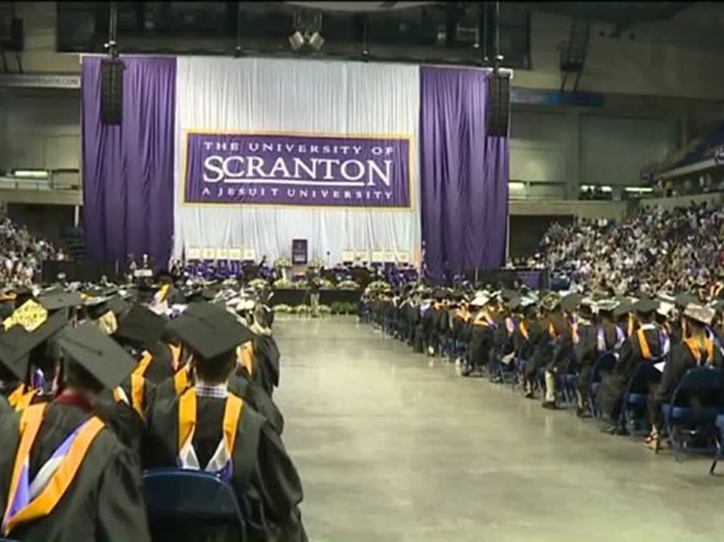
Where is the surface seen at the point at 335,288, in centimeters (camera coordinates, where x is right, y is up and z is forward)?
(-86, -58, 2952)

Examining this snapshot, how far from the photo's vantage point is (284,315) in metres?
27.4

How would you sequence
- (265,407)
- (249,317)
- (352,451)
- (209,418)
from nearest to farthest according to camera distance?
(209,418) < (265,407) < (352,451) < (249,317)

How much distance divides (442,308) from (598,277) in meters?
14.6

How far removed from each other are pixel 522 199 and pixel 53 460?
123ft

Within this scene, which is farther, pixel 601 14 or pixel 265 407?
pixel 265 407

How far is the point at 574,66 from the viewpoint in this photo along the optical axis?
118 ft

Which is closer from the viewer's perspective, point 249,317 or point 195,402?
point 195,402

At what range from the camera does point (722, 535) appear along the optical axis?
5.38 m

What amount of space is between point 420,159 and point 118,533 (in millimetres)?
29579

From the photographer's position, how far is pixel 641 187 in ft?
135

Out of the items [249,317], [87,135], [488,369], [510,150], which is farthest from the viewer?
[510,150]

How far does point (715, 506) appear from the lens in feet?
19.9

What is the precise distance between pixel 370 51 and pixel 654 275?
13.8 metres

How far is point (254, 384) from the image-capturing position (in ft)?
18.8

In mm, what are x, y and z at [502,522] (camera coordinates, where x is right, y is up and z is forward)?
(877, -1575, 5658)

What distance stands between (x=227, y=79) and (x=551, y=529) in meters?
27.7

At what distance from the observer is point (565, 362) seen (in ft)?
34.6

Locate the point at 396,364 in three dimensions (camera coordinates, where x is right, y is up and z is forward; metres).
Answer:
(0.59, -1.60, 15.40)

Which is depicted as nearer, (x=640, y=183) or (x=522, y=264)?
(x=522, y=264)

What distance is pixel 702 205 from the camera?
3287cm

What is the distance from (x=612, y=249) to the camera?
33105 millimetres

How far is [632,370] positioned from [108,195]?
79.9 feet
